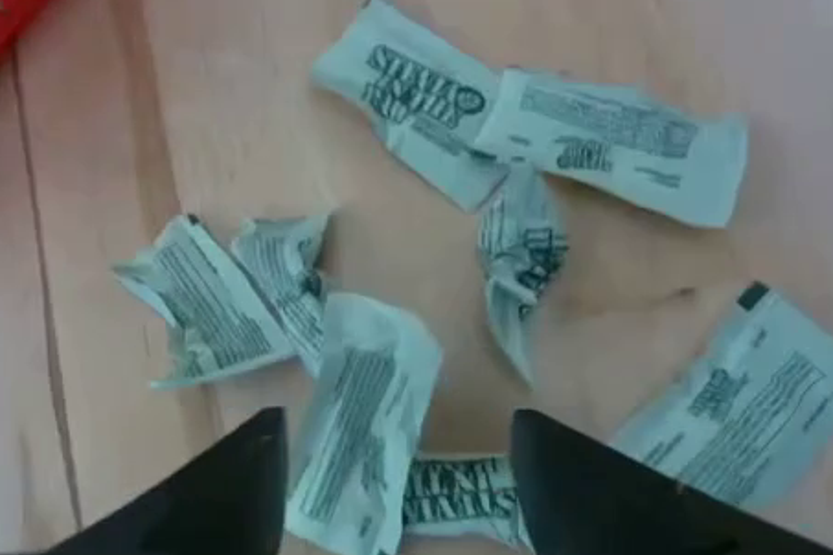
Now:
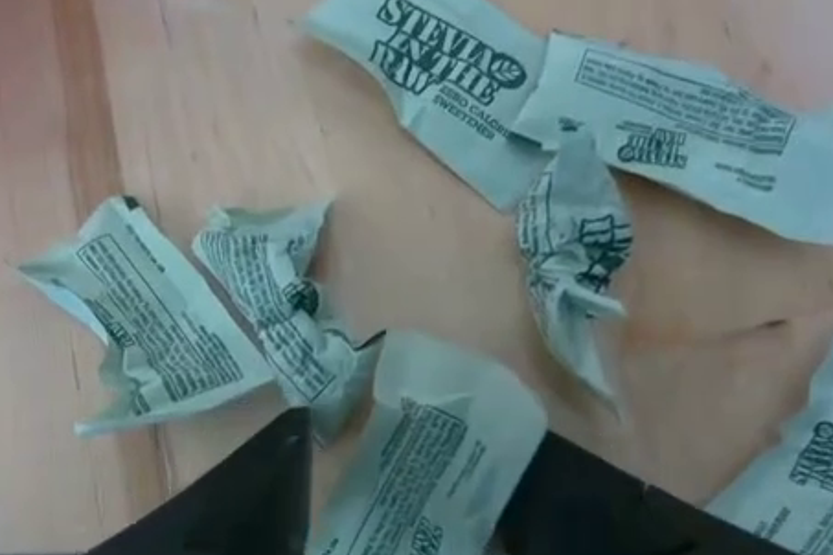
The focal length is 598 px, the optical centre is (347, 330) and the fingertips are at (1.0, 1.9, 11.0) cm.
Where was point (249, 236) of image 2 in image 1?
[270, 238]
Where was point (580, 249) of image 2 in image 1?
[524, 252]
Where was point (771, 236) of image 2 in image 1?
[677, 222]
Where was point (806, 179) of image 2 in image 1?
[704, 176]
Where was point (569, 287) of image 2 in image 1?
[502, 281]
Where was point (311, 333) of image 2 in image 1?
[315, 308]
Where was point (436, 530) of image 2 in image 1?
[380, 441]
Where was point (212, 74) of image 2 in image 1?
[243, 115]
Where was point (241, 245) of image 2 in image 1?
[265, 245]
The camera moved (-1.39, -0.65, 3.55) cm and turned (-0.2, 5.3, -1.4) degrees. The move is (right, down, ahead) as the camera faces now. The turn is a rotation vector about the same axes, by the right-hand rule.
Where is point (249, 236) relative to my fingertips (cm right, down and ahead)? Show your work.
Same point in image 1: (270, 238)
Lens distortion: small
Corrected for the turn = (270, 238) rotated by (0.2, -5.3, 1.4) degrees = (215, 232)
Parallax in x = 215 − 249 = -34 px
Pixels from centre = 215 − 347 = -132 px
Depth = (focal length × move right − pixels from centre × move ahead) / parallax = (598 × (-1.39) − (-132) × 3.55) / (-34) = (-831.22 − (-468.6)) / (-34) = -362.62 / (-34) = 10.7 cm
Right of the camera = (x − centre x) × depth / focal length = (249 − 347) × 10.7 / 598 = -1.8 cm
Down from the camera = (y − centre y) × depth / focal length = (236 − 330) × 10.7 / 598 = -1.7 cm
Offset = (right, down, depth) − fingertips = (-1.8, -1.7, 10.7) − (1.0, 1.9, 11.0) = (-2.8, -3.6, -0.3) cm
Would the fingertips close on that exact spot? no
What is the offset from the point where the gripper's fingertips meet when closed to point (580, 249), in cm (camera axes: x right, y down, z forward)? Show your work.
Same point in image 1: (524, 252)
Lens distortion: small
Corrected for the turn = (524, 252) rotated by (0.2, -5.3, 1.4) degrees = (467, 255)
Parallax in x = 467 − 580 = -113 px
Pixels from centre = 467 − 347 = 120 px
Depth = (focal length × move right − pixels from centre × move ahead) / parallax = (598 × (-1.39) − 120 × 3.55) / (-113) = (-831.22 − 426) / (-113) = -1257.22 / (-113) = 11.1 cm
Right of the camera = (x − centre x) × depth / focal length = (580 − 347) × 11.1 / 598 = 4.3 cm
Down from the camera = (y − centre y) × depth / focal length = (249 − 330) × 11.1 / 598 = -1.5 cm
Offset = (right, down, depth) − fingertips = (4.3, -1.5, 11.1) − (1.0, 1.9, 11.0) = (3.3, -3.4, 0.1) cm
Would the fingertips close on that exact spot? no
